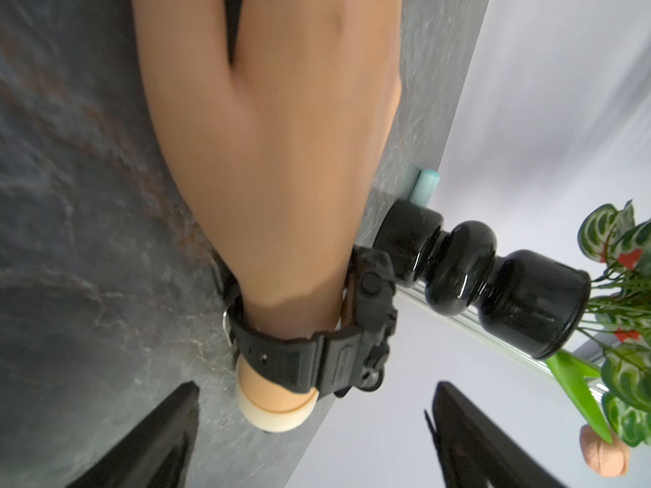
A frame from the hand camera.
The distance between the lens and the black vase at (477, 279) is 0.284 metres.
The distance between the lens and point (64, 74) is 0.054 metres.
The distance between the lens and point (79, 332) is 0.076 metres.
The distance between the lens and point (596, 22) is 0.310 metres.
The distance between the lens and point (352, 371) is 0.107 metres.
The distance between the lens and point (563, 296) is 0.255 metres.
